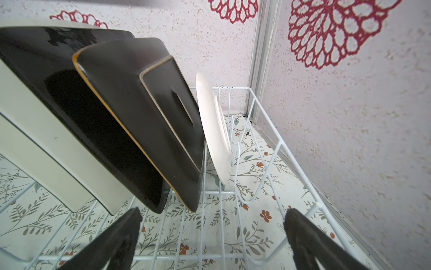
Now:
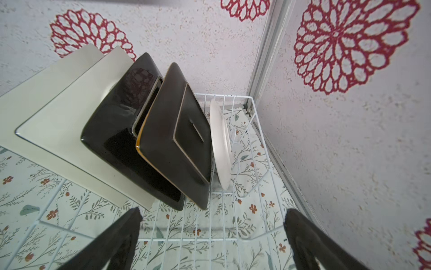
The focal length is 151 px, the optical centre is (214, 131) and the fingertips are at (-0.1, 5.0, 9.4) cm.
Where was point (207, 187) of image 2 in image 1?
[198, 185]
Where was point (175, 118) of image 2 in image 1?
[146, 64]
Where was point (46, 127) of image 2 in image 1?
out of view
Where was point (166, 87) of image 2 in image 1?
[139, 41]
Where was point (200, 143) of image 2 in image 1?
[188, 123]
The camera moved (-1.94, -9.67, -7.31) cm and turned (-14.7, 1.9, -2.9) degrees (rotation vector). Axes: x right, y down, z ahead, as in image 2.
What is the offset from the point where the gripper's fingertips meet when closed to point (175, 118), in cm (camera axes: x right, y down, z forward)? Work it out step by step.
Same point in image 1: (146, 64)
Lens distortion: small
Without the rotation = (146, 64) rotated by (14.7, -1.9, 2.9) degrees = (132, 4)
Disparity in y = 4 - 118 = -114 px
Pixels from centre = 4 - 131 = -127 px
Depth = (focal length · move down - pixels from centre · move ahead) / disparity = (151 · (-9.67) - (-127) · (-7.31)) / (-114) = (-1460.17 - 928.37) / (-114) = -2388.54 / (-114) = 21.0 cm
Right of the camera ≈ -5.3 cm
Down from the camera ≈ -1.7 cm
Offset = (right, down, depth) - fingertips = (-5.3, -1.7, 21.0) - (-0.1, 5.0, 9.4) = (-5.2, -6.7, 11.6) cm
Between the fingers? no
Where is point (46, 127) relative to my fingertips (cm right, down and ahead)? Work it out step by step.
Same point in image 1: out of view, so can't triangulate
Depth ≈ 15.8 cm
Right of the camera = (x - centre x) · depth / focal length = (46 - 214) · 15.8 / 151 = -17.6 cm
Down from the camera = (y - centre y) · depth / focal length = (127 - 131) · 15.8 / 151 = -0.4 cm
Offset = (right, down, depth) - fingertips = (-17.6, -0.4, 15.8) - (-0.1, 5.0, 9.4) = (-17.5, -5.4, 6.4) cm
Between the fingers? no
